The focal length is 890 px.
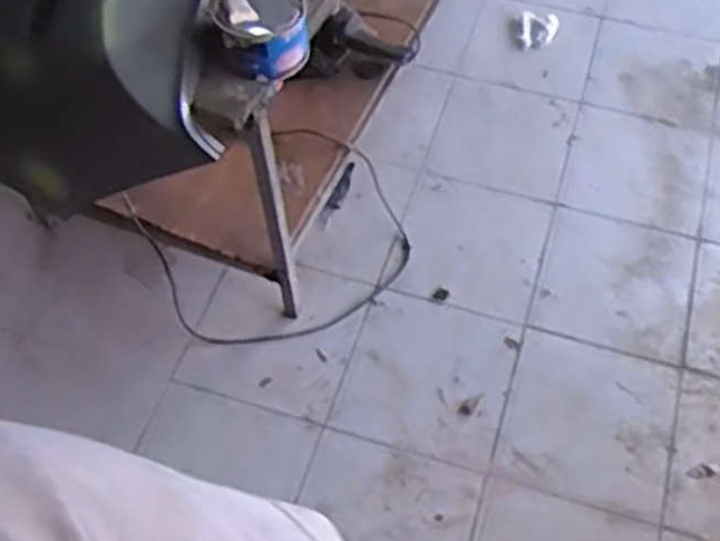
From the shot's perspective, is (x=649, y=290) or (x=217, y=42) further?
(x=649, y=290)

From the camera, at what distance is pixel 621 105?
6.575 ft

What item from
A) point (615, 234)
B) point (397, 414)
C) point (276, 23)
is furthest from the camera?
point (615, 234)

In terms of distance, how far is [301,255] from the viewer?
5.911 ft

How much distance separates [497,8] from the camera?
84.81 inches

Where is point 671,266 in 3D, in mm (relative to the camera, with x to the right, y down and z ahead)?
(629, -12, 1769)

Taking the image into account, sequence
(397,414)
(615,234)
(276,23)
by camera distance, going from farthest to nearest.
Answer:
(615,234) → (397,414) → (276,23)

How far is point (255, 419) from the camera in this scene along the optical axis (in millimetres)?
1652

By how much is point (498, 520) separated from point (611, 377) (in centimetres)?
34.3

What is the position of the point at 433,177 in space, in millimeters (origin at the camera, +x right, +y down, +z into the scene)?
(159, -204, 1908)

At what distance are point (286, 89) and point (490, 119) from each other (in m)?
0.46

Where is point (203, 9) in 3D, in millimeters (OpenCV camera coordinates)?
(-225, -378, 1268)

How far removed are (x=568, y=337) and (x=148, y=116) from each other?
2.953 feet

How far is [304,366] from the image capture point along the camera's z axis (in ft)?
5.55

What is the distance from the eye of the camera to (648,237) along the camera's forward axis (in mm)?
1807

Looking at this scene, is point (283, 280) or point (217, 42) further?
point (283, 280)

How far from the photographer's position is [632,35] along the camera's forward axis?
2.11 metres

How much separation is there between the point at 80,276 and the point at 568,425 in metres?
1.03

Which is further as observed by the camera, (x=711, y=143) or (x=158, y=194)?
(x=711, y=143)

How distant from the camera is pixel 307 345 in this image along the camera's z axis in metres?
1.71

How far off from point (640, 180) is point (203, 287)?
0.94 metres

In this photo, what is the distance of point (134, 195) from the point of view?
1.70 metres

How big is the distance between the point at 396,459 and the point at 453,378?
0.18 m
